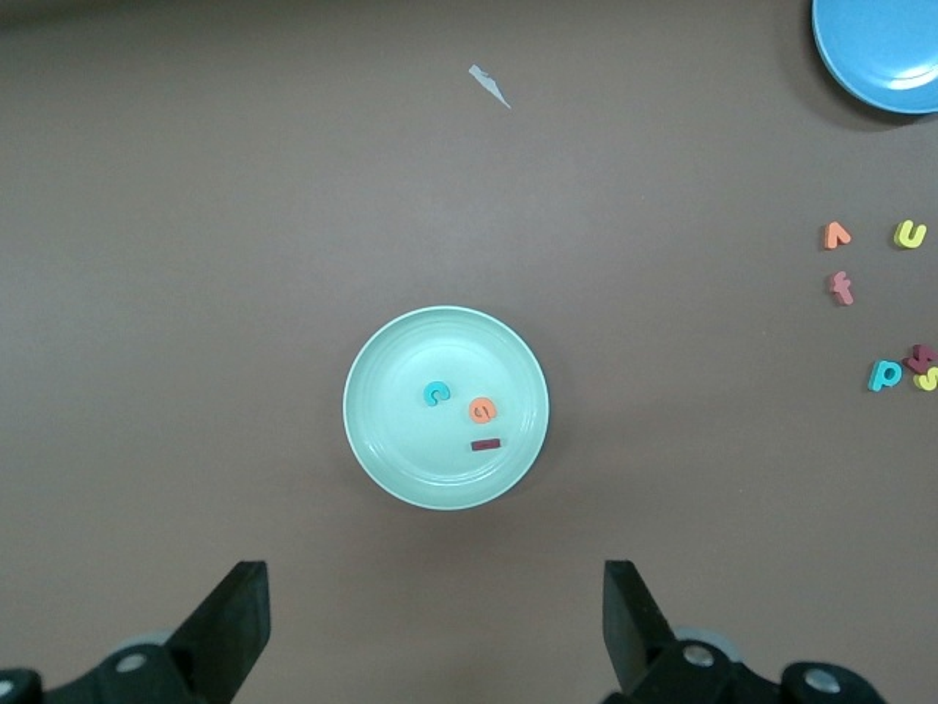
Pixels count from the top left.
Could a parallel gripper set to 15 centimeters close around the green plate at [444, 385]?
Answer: no
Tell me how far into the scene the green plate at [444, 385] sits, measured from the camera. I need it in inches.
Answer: Roughly 22.1 inches from the viewpoint.
